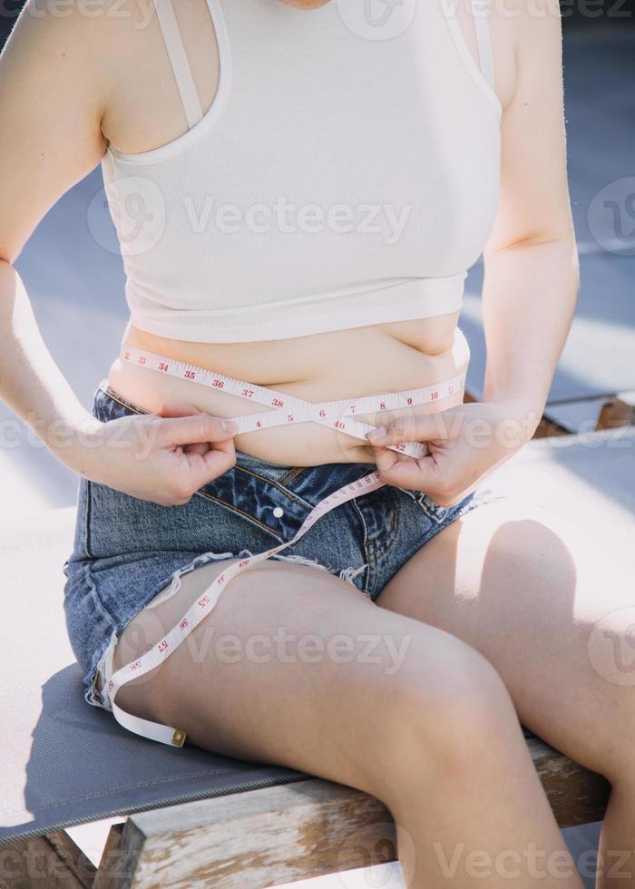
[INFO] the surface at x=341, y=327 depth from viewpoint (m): 1.51
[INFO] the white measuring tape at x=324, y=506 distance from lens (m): 1.51
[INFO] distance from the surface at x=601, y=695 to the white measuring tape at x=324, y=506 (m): 0.28
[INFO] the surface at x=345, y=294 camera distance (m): 1.50
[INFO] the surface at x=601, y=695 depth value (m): 1.43
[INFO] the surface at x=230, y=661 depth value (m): 1.38
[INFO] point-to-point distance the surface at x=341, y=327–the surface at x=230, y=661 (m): 0.31
